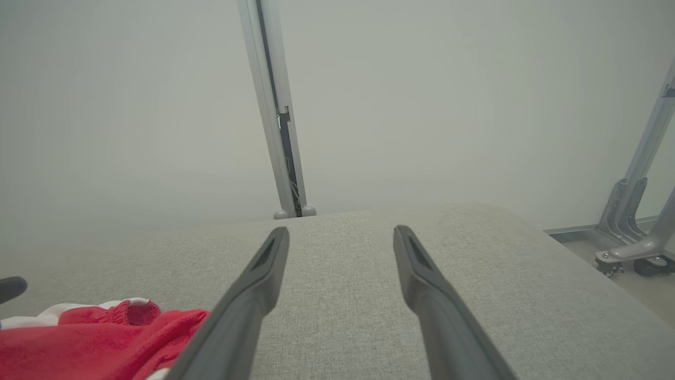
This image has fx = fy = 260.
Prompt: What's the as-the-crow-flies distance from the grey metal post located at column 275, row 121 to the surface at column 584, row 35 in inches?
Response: 29.0

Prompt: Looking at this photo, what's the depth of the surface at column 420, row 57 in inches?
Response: 22.2

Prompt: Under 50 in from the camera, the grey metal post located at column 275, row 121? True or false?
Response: True

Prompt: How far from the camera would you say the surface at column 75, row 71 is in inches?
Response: 20.5

